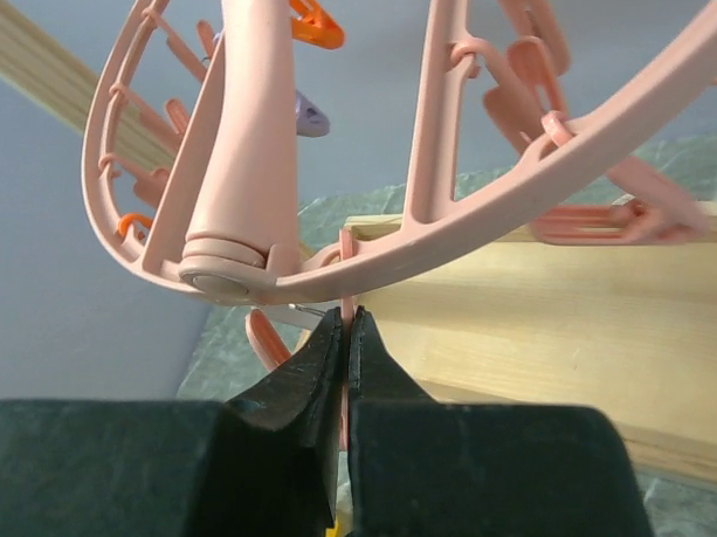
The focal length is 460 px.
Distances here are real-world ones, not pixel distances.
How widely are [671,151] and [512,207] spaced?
521 mm

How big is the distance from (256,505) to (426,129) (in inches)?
3.95

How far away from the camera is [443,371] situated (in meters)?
0.524

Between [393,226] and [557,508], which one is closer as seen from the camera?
[557,508]

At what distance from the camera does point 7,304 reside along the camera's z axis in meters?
0.628

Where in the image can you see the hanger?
(245, 140)

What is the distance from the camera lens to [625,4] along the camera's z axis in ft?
1.327

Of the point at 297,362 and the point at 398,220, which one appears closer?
the point at 297,362

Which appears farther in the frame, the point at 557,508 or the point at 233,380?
the point at 233,380

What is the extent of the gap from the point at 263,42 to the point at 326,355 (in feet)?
0.335

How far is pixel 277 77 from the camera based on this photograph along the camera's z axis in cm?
14.3

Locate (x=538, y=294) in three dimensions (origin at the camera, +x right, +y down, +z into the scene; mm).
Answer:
(199, 28, 504)

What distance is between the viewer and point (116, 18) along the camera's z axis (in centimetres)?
58.3

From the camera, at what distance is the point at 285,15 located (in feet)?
0.497

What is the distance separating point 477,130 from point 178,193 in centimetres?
49.7

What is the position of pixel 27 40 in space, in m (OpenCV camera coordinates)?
(-0.246, -0.169, 0.341)

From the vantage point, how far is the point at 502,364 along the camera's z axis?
19.25 inches

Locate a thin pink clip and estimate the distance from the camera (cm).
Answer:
[346, 311], 13.4 cm

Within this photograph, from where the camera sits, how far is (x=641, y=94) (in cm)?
8.1
